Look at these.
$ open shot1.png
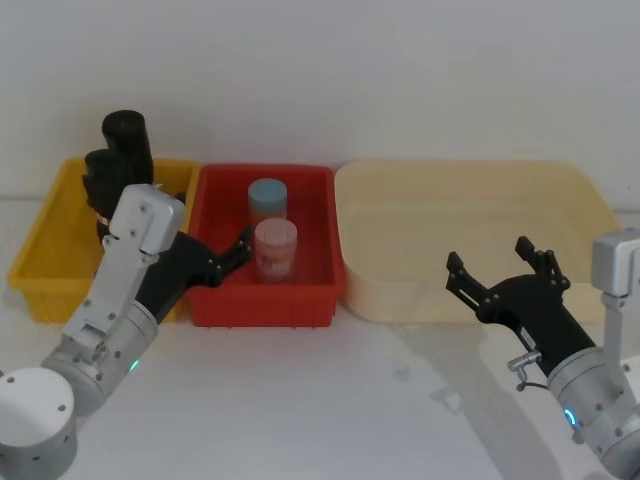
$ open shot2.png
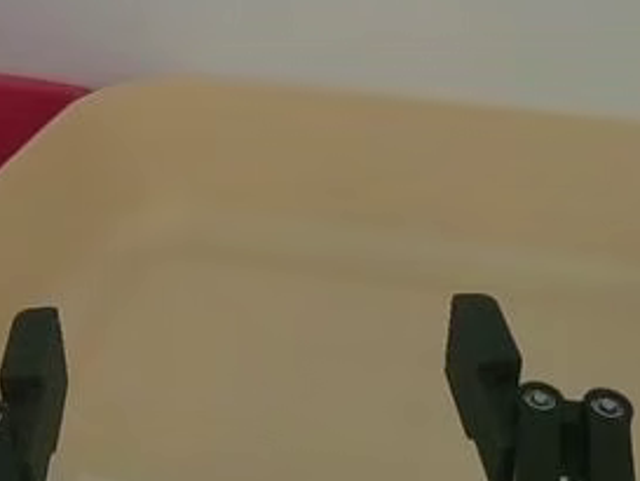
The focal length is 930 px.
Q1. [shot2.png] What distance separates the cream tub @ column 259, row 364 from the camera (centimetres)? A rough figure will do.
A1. 38 cm

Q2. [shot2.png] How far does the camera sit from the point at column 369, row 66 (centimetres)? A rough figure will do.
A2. 42 cm

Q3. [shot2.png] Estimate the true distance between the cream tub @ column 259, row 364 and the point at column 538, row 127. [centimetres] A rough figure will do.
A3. 15 cm

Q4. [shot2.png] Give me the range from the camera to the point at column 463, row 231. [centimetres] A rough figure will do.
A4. 42 cm

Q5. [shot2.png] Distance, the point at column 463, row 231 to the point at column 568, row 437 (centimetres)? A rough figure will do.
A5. 27 cm

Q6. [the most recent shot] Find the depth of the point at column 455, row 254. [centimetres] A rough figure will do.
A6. 42 cm

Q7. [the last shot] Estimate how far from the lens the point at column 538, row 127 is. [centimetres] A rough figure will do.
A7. 39 cm

